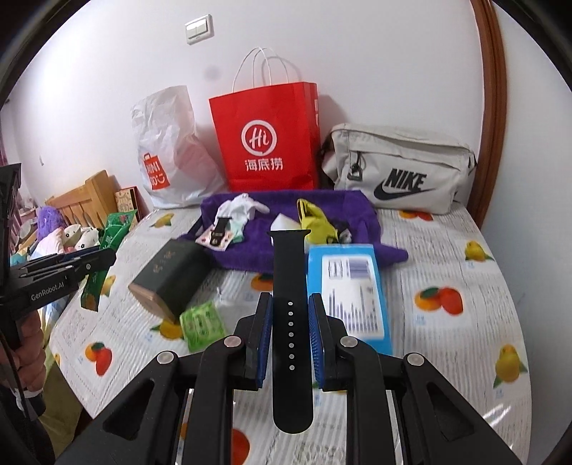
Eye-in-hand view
Prompt: What is the depth separation between the dark box seen at (171, 276) and the purple cloth seen at (253, 241), the farther of the two?
Response: approx. 130 mm

Prompt: What is the depth separation between the green wipes pack seen at (201, 324) and the Nike pouch seen at (400, 168), the farther of the two?
Response: approx. 146 mm

Prompt: What is the depth separation between the blue tissue pack seen at (350, 289) and the white sock seen at (242, 209), the farther of the two?
Response: approx. 213 mm

Prompt: What is the depth separation between the black watch strap seen at (290, 322) and the fruit-print table seen at (447, 339), the farther of the two?
Response: approx. 102 mm

Prompt: What is the depth separation between point (308, 322) and point (217, 196), the farther of the two?
Response: approx. 392 mm

Prompt: Need depth of point (207, 246) from the camera.
Response: approx. 385 mm

Prompt: Identify the one closer to the camera: point (464, 348) or point (243, 180).
Response: point (464, 348)

